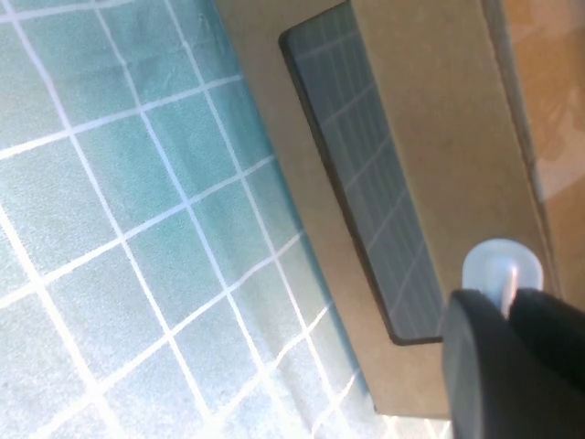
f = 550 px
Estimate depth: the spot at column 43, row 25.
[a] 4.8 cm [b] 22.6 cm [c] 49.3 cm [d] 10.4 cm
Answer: b
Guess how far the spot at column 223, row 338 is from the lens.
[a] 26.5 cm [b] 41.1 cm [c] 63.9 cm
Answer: a
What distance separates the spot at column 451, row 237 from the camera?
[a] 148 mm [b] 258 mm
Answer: b
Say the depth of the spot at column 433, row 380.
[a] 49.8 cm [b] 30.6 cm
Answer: b
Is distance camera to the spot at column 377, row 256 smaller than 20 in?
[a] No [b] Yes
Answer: b
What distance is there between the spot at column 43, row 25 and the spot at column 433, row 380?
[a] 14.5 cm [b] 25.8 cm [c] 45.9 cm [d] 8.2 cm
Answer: b
